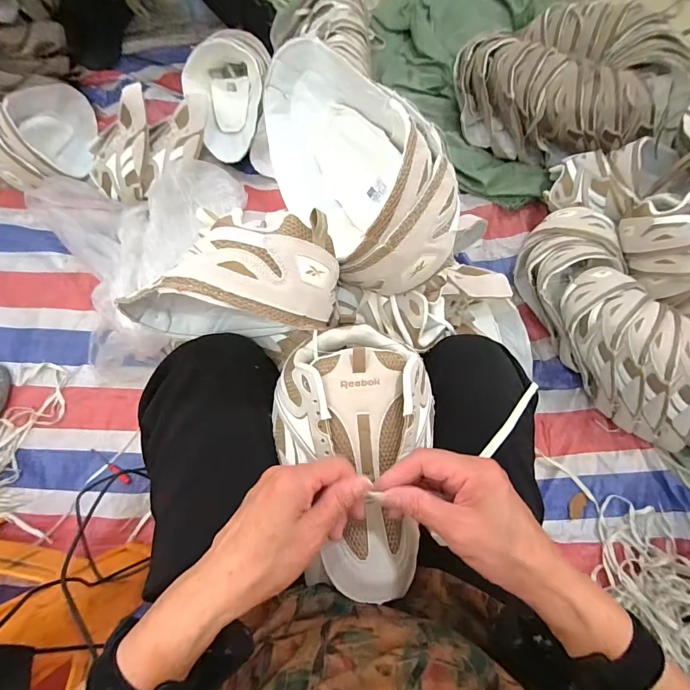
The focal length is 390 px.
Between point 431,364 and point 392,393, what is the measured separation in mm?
127

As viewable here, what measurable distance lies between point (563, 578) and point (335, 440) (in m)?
0.18

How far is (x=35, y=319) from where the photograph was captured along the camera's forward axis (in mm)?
820

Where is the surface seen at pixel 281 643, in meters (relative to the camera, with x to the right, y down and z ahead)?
(-0.047, 0.223, 0.289)

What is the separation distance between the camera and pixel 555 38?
867 mm

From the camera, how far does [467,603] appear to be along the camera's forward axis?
0.34 m

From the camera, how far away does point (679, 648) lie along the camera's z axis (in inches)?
22.90

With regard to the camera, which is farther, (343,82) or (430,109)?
(430,109)

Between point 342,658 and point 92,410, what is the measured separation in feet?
2.40

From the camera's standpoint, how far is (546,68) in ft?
2.53

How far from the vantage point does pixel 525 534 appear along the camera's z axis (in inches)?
9.68

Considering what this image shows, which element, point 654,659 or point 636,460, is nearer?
point 654,659

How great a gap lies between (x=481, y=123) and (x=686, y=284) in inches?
21.24

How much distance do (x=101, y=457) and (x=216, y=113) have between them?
769mm

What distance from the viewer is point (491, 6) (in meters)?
0.95

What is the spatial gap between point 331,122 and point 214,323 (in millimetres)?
255

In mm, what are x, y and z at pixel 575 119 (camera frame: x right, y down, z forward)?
(455, -445, 764)

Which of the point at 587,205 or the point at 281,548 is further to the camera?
the point at 587,205

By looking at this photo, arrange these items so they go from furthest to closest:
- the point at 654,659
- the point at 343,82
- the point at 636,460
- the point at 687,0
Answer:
the point at 687,0
the point at 636,460
the point at 343,82
the point at 654,659

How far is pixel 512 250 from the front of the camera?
0.86 m

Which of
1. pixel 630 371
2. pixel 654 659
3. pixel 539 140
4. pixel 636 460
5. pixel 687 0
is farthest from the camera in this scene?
pixel 687 0

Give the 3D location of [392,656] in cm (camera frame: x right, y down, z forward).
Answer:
(3.1, 20.2, 25.1)

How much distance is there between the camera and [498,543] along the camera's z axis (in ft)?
0.80
